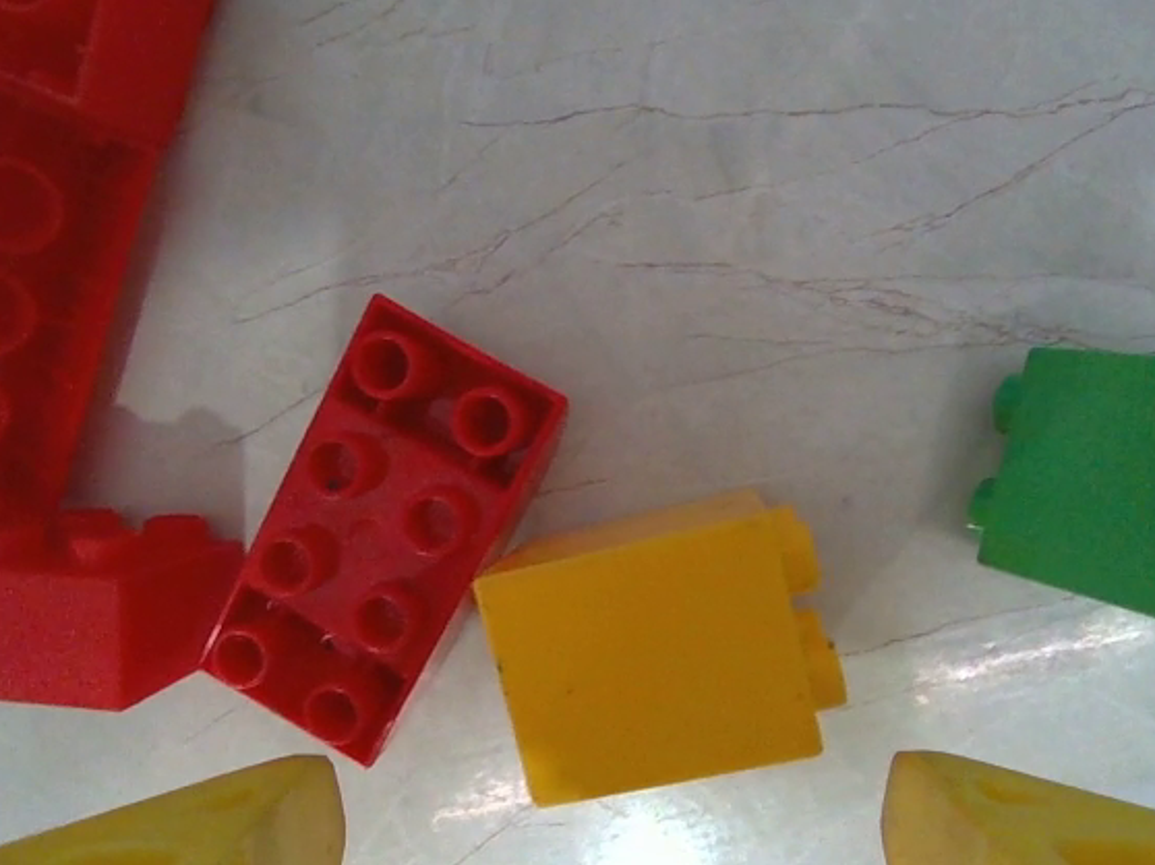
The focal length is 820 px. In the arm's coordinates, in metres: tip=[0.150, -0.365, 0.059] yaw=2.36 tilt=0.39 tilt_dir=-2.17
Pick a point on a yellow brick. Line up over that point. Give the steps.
Yellow brick: pixel (657, 654)
Going straight down, the gripper lands at: (615, 759)
Error right in the picture ≈ 0.006 m
Error up in the picture ≈ 0.014 m
Picture right, in the arm's axes = (cos(yaw), sin(yaw)) = (cos(2.36), sin(2.36)) = (-0.710, 0.704)
Picture up, in the arm's axes = (-sin(yaw), cos(yaw)) = (-0.704, -0.710)
Move = error right × picture right + error up × picture up = 0.006 × (-0.710, 0.704) + 0.014 × (-0.704, -0.710) = (-0.014, -0.006) m
Target = tip + move = (0.150, -0.365) + (-0.014, -0.006) = (0.136, -0.371) m
Length of the move = √((-0.014)² + (-0.006)²) = 0.015 m
Lined up before the move (within 0.02 m)? 0.015 < 0.02, so yes
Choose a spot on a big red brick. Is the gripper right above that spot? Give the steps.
Big red brick: pixel (38, 220)
Going straight down, the gripper lands at: (615, 759)
Error right in the picture ≈ -0.085 m
Error up in the picture ≈ 0.073 m
Picture right, in the arm's axes = (cos(yaw), sin(yaw)) = (cos(2.36), sin(2.36)) = (-0.710, 0.704)
Picture up, in the arm's axes = (-sin(yaw), cos(yaw)) = (-0.704, -0.710)
Move = error right × picture right + error up × picture up = -0.085 × (-0.710, 0.704) + 0.073 × (-0.704, -0.710) = (0.009, -0.112) m
Target = tip + move = (0.150, -0.365) + (0.009, -0.112) = (0.159, -0.477) m
Length of the move = √(0.009² + (-0.112)²) = 0.112 m
Lined up (within 0.02 m)? 0.112 ≥ 0.02, so no
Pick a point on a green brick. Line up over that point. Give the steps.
Green brick: pixel (1133, 479)
Going straight down, the gripper lands at: (615, 759)
Error right in the picture ≈ 0.066 m
Error up in the picture ≈ 0.036 m
Picture right, in the arm's axes = (cos(yaw), sin(yaw)) = (cos(2.36), sin(2.36)) = (-0.710, 0.704)
Picture up, in the arm's axes = (-sin(yaw), cos(yaw)) = (-0.704, -0.710)
Move = error right × picture right + error up × picture up = 0.066 × (-0.710, 0.704) + 0.036 × (-0.704, -0.710) = (-0.072, 0.021) m
Target = tip + move = (0.150, -0.365) + (-0.072, 0.021) = (0.078, -0.344) m
Length of the move = √((-0.072)² + 0.021²) = 0.075 m
Lined up before the move (within 0.02 m)? 0.075 ≥ 0.02, so no
